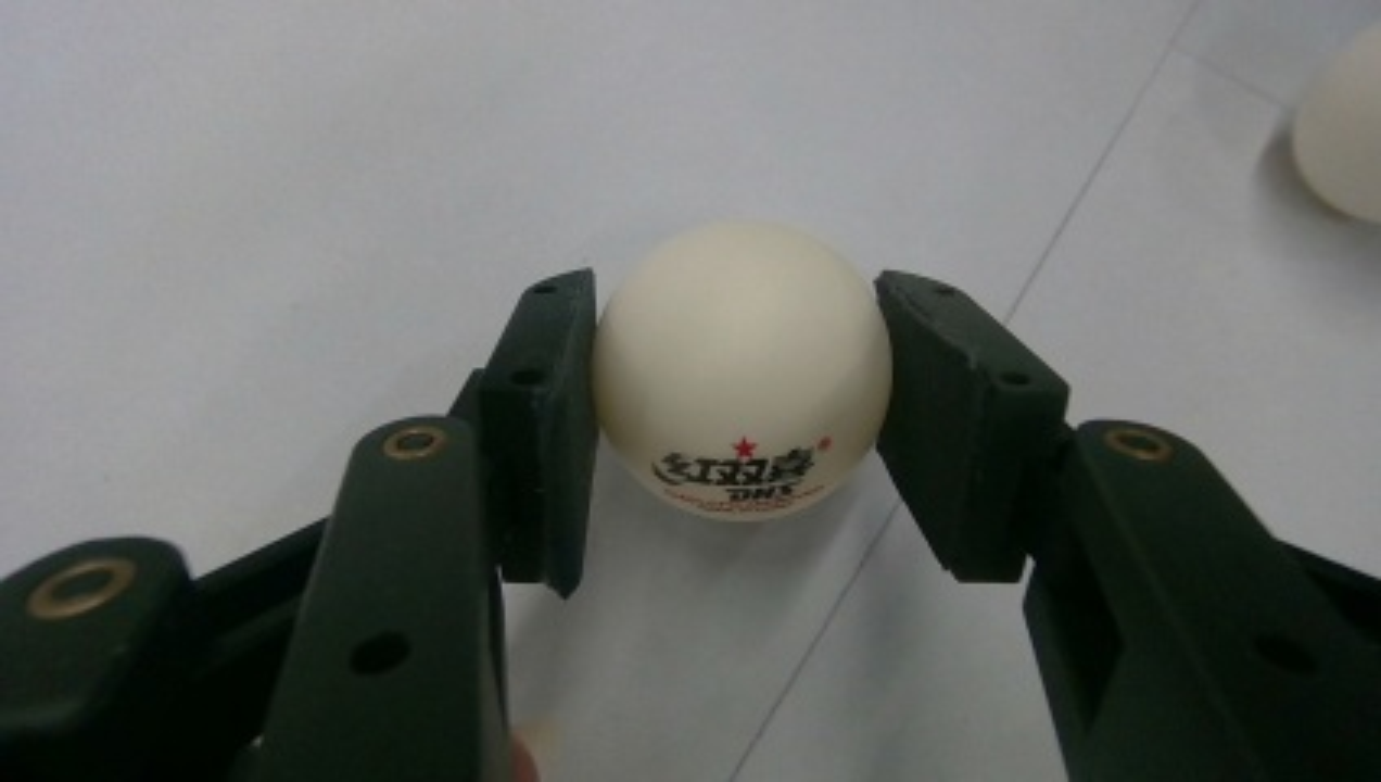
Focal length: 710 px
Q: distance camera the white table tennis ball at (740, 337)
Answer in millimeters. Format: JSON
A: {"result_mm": 75}
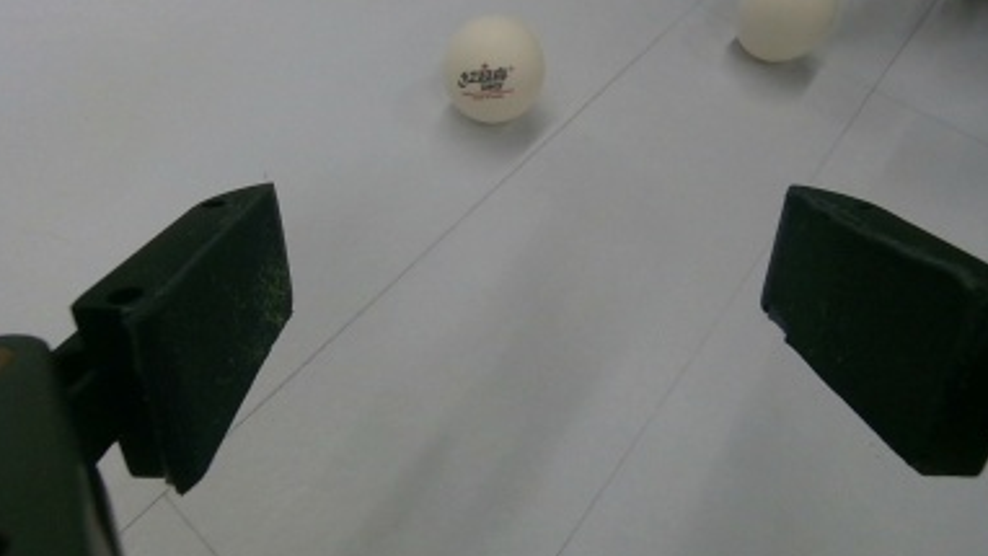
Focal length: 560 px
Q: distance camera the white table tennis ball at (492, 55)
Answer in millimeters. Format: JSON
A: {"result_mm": 201}
